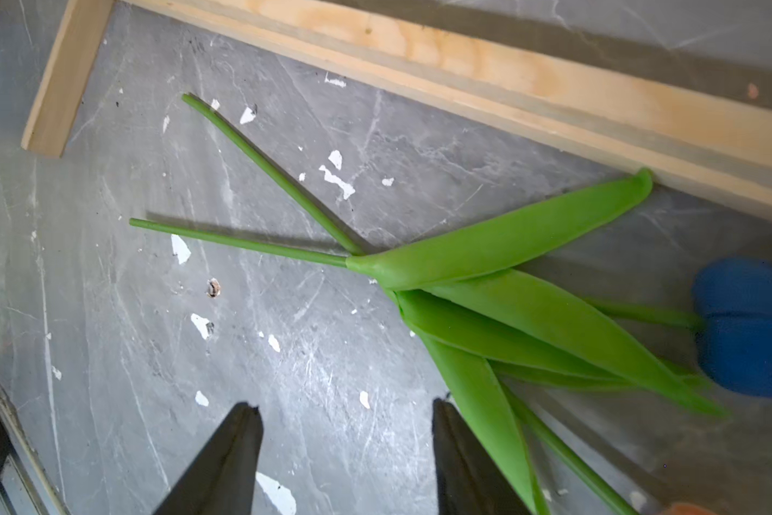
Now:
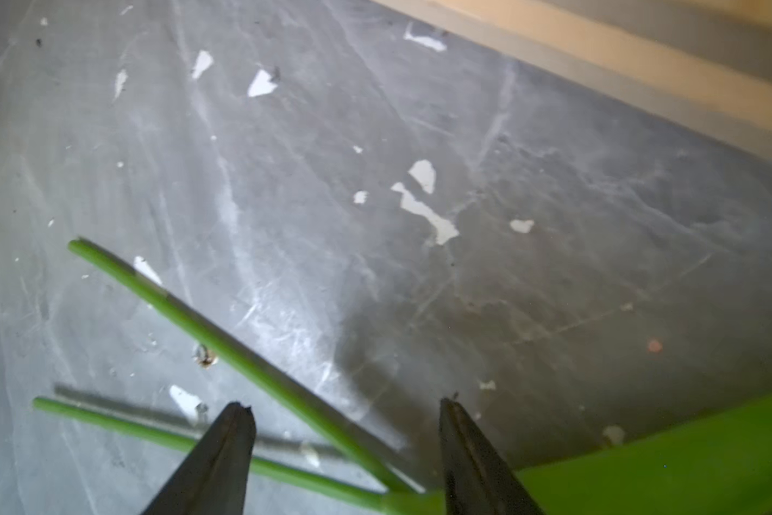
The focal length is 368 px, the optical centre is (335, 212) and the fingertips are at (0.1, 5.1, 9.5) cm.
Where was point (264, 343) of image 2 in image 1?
[247, 275]
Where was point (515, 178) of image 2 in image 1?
[383, 155]
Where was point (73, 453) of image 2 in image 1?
[128, 373]
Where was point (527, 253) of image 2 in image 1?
[391, 197]
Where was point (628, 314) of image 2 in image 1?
[444, 225]
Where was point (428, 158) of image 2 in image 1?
[338, 149]
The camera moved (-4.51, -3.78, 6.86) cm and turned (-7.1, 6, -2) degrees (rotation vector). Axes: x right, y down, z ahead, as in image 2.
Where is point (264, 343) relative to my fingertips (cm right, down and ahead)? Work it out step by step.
In image 1: (247, 275)
Lens distortion: small
Corrected for the turn = (247, 275) rotated by (7.1, -6, 2) degrees = (205, 226)
Parallax in y = 226 - 343 = -117 px
Pixels from centre = 226 - 212 = 14 px
Depth = (focal length * move down - pixels from centre * move ahead) / parallax = (368 * (-3.78) - 14 * 6.86) / (-117) = (-1391.04 - 96.04) / (-117) = -1487.08 / (-117) = 12.7 cm
Right of the camera: about -2.5 cm
Down from the camera: about 4.2 cm
Offset = (right, down, depth) - fingertips = (-2.5, 4.2, 12.7) - (0.1, 5.1, 9.5) = (-2.6, -0.9, 3.2) cm
Would closing now pinch that exact spot? no
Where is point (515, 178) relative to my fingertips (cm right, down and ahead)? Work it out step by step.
In image 1: (383, 155)
Lens distortion: small
Corrected for the turn = (383, 155) rotated by (7.1, -6, 2) degrees = (348, 109)
Parallax in x = 348 - 515 = -167 px
Pixels from centre = 348 - 335 = 13 px
Depth = (focal length * move right - pixels from centre * move ahead) / parallax = (368 * (-4.51) - 13 * 6.86) / (-167) = (-1659.68 - 89.18) / (-167) = -1748.86 / (-167) = 10.5 cm
Right of the camera = (x - centre x) * depth / focal length = (515 - 335) * 10.5 / 368 = 5.1 cm
Down from the camera = (y - centre y) * depth / focal length = (178 - 212) * 10.5 / 368 = -1.0 cm
Offset = (right, down, depth) - fingertips = (5.1, -1.0, 10.5) - (0.1, 5.1, 9.5) = (5.0, -6.1, 1.0) cm
Would closing now pinch that exact spot? no
